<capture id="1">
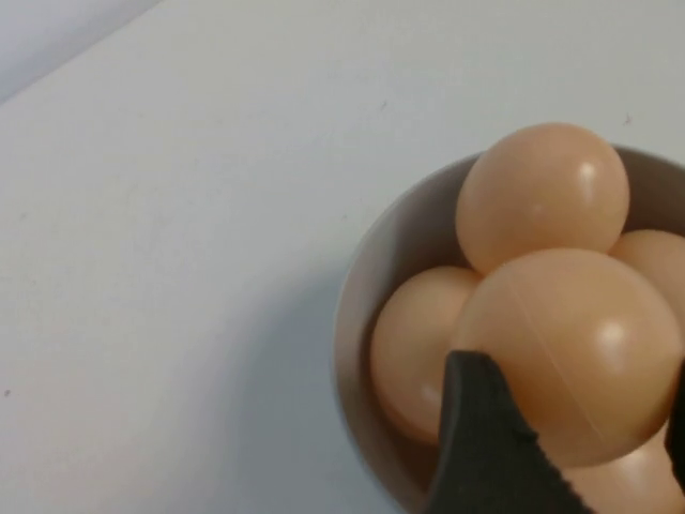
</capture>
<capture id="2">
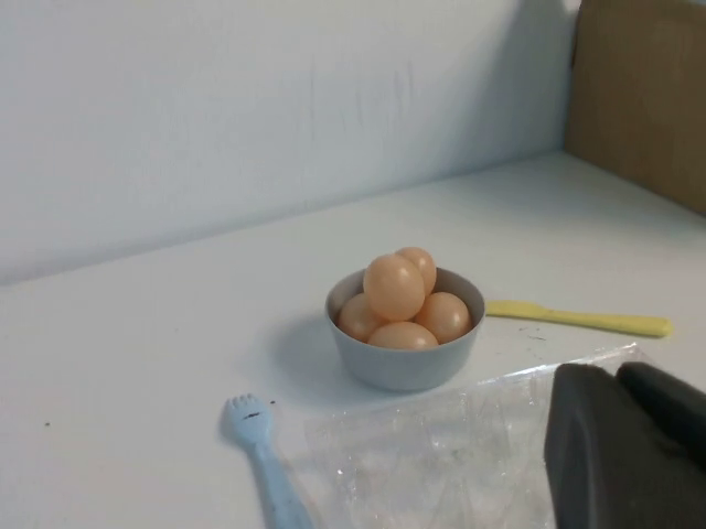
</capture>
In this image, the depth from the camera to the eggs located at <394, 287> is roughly 48.6 cm.
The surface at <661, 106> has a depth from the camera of 72.8 cm.
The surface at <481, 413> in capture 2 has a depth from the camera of 44.9 cm.
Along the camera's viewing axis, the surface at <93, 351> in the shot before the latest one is 26.8 cm out.
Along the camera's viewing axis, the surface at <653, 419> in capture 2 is 9.4 cm out.
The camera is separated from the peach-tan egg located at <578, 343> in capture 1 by 12.4 cm.
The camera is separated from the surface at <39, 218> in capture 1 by 32.4 cm.
